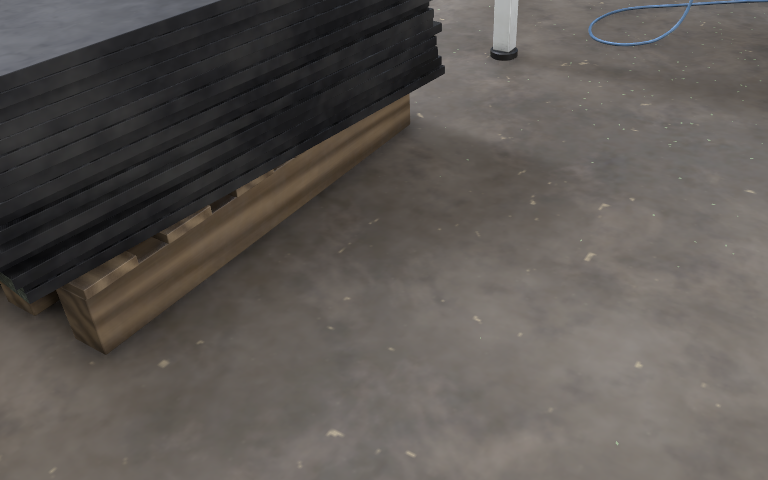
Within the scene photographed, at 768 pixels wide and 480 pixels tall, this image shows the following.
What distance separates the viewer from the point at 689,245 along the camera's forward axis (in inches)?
46.25

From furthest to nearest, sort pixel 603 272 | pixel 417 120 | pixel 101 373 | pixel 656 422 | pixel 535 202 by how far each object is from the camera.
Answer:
pixel 417 120 → pixel 535 202 → pixel 603 272 → pixel 101 373 → pixel 656 422

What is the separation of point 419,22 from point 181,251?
2.034 ft

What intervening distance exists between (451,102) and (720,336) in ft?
2.78

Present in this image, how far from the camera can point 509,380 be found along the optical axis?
37.63 inches

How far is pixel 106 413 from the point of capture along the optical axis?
94.4cm

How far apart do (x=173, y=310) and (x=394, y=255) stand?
1.169 feet

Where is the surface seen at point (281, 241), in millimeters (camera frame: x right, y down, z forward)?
(-174, 3, 1241)

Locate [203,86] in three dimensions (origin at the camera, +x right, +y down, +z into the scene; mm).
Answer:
(-256, -218, 1037)

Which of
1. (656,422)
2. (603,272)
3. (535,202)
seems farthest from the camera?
(535,202)

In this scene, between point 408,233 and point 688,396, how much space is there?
1.686 feet

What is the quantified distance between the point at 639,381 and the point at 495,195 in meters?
0.48

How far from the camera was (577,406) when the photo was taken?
3.000 feet

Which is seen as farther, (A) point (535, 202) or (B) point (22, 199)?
(A) point (535, 202)

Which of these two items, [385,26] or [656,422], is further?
[385,26]

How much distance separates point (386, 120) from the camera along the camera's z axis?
1486 mm

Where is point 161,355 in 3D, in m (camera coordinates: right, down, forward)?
(-0.313, 0.162, 1.027)

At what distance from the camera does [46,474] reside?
87.0cm

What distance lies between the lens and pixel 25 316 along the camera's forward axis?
1112 millimetres

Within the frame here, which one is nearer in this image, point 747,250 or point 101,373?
point 101,373

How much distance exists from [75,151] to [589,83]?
1.20 meters

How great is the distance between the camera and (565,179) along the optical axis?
1359 mm

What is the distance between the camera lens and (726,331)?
1010 millimetres
